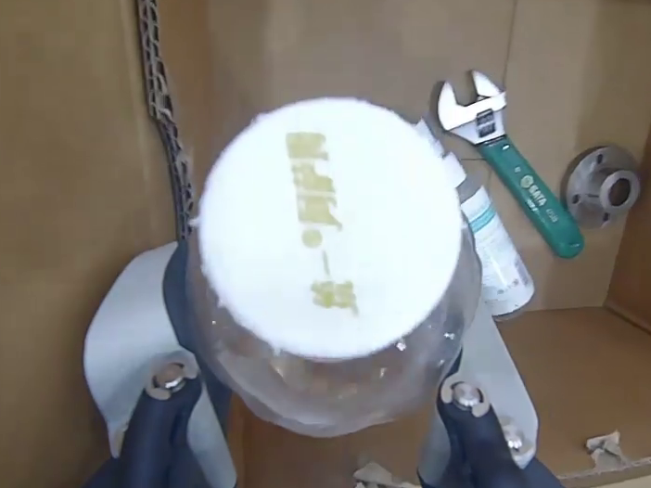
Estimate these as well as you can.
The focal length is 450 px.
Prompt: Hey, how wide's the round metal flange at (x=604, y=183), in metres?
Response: 0.059 m.

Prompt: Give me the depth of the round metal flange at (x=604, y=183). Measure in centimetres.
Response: 29.6 cm.

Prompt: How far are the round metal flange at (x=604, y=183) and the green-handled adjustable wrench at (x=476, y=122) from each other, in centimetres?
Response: 10.2 cm.

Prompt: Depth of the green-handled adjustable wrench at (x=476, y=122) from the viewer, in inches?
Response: 11.0 in.

